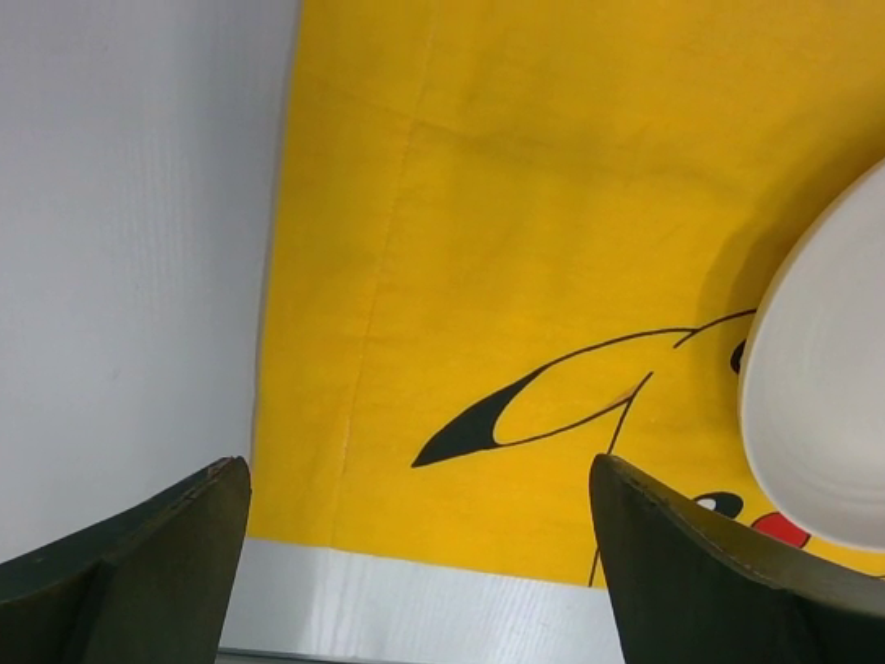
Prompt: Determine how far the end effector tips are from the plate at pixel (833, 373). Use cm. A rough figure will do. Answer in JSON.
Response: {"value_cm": 22}

